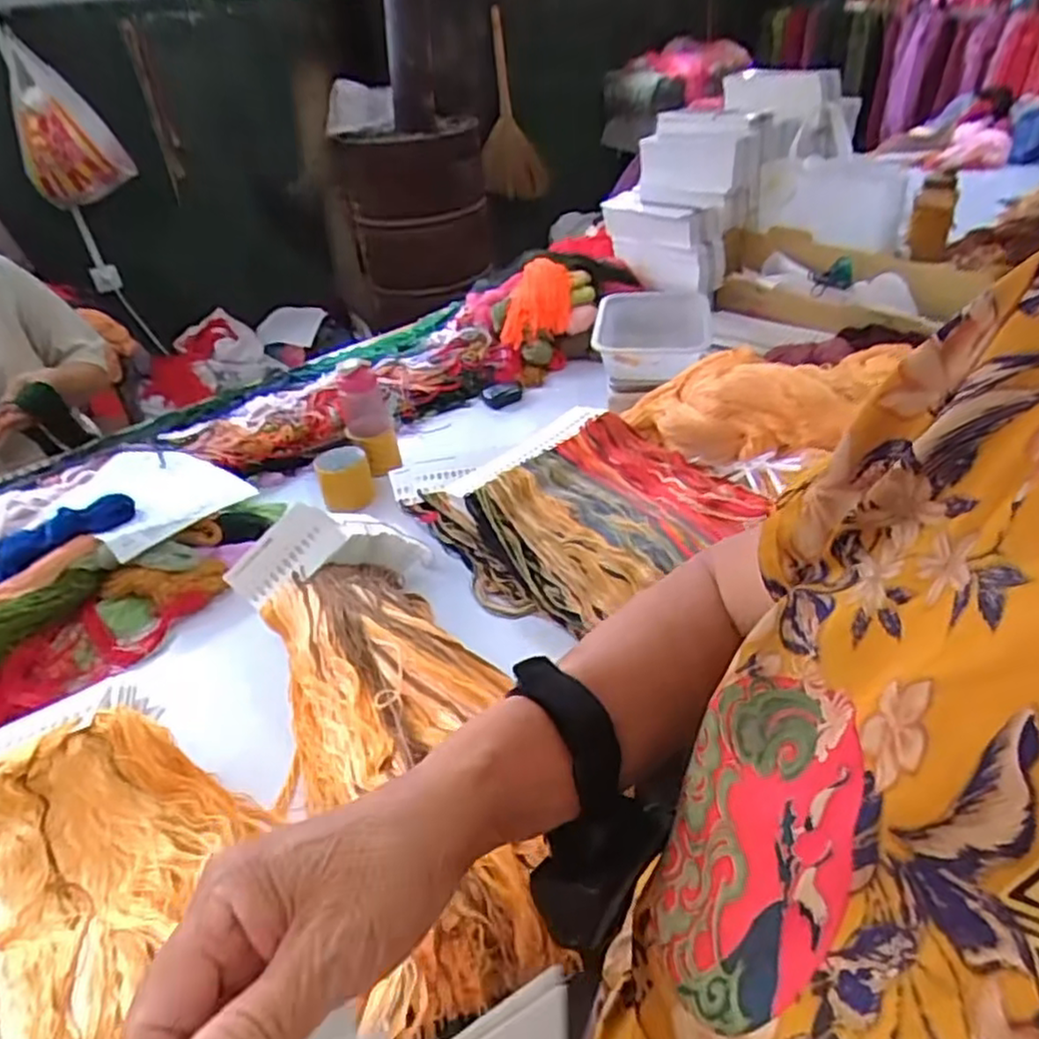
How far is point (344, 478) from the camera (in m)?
1.088
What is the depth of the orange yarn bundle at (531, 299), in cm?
151.2
